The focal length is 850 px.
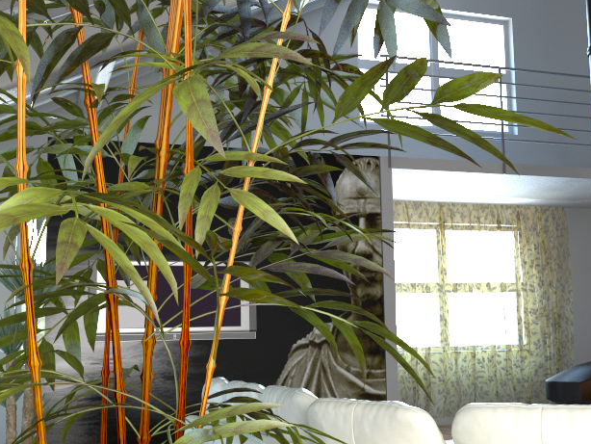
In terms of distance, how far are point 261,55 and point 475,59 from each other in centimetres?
980

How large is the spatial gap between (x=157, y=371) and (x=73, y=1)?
5866 mm

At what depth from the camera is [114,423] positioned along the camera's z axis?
6.71 m

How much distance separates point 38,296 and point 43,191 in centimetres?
43

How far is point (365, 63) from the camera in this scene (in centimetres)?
980

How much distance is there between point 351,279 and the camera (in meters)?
7.47

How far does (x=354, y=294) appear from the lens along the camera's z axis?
294 inches

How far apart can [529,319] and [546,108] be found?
618 cm

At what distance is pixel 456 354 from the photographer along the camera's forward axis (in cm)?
1405

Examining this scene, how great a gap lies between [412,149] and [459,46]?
1.53 meters

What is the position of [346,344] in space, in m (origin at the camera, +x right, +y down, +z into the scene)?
(0.45, 1.06, 7.38)

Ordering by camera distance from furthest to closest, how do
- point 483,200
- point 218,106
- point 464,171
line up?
point 483,200
point 464,171
point 218,106

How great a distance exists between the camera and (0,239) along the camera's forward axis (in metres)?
8.26

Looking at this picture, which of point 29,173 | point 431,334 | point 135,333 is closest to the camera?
point 29,173

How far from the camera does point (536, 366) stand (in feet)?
50.7

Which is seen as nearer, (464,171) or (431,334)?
(464,171)

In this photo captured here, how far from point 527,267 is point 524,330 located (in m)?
5.12

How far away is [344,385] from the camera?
731cm

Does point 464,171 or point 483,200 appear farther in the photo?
point 483,200

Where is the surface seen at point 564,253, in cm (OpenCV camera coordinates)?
(522, 61, 1628)

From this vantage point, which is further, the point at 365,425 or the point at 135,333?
the point at 135,333

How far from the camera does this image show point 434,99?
1.09 m

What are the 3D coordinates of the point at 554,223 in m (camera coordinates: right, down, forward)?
(5.03, 0.04, 16.29)
